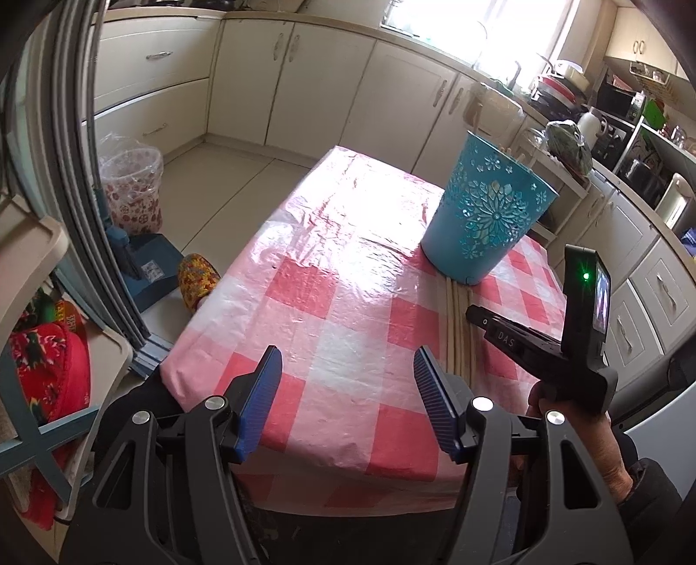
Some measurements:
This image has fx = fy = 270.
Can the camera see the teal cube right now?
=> no
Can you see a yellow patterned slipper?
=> yes
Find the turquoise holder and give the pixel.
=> (487, 217)
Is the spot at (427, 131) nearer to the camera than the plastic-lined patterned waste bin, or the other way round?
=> the plastic-lined patterned waste bin
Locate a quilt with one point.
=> quilt not visible
